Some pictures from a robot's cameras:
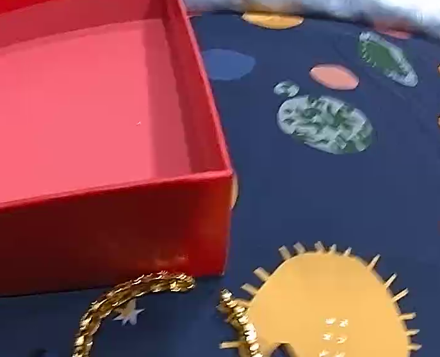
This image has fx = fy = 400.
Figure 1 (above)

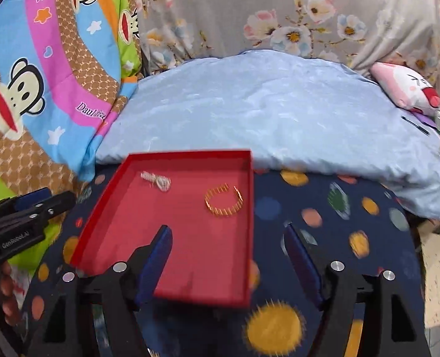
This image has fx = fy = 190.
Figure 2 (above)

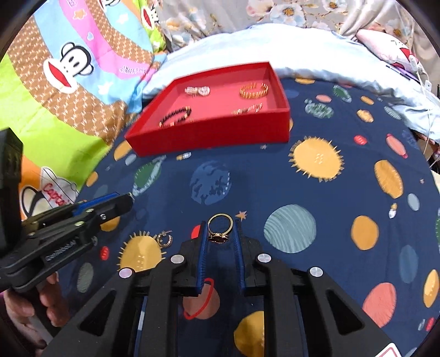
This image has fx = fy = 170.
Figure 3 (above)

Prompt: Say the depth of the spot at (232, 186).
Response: 7.3 inches.

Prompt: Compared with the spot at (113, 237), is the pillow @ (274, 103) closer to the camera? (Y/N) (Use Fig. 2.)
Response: N.

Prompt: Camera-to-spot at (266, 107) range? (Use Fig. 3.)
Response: 10.3 inches.

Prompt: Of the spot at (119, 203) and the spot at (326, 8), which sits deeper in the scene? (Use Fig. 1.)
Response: The spot at (326, 8).

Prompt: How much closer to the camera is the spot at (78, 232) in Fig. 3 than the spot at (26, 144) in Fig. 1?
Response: 4.4 inches.

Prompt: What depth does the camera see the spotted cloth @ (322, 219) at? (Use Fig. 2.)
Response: 10.3 inches.

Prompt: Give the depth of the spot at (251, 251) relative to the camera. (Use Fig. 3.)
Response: 3.4 inches.

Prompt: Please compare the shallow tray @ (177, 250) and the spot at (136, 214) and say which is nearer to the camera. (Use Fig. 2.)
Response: The shallow tray @ (177, 250).

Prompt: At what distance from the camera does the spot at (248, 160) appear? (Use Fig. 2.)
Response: 12.3 inches.

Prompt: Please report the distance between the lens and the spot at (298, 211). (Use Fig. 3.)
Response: 5.9 inches.

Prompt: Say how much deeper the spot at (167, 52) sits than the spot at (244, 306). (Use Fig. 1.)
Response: 4.9 inches.

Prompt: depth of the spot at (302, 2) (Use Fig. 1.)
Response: 11.8 inches.

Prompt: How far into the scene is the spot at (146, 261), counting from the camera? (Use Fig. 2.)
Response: 3.2 inches.

